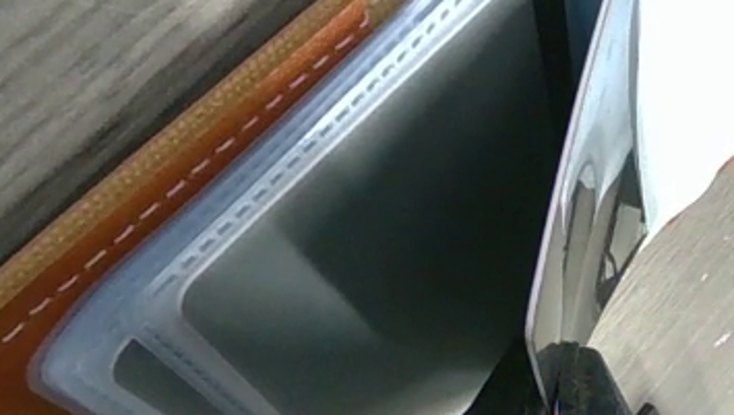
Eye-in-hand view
farther of the surface at (29, 321) and the surface at (321, 312) = the surface at (321, 312)
larger camera distance the surface at (474, 370) or the surface at (311, 352) = the surface at (474, 370)
the surface at (582, 391) distance to camera = 4 in
depth offset the surface at (398, 329) relative to the surface at (216, 294) = 1 in
dist the surface at (398, 329) to the surface at (474, 370) = 1 in
distance the surface at (582, 391) to the surface at (216, 294) = 2 in
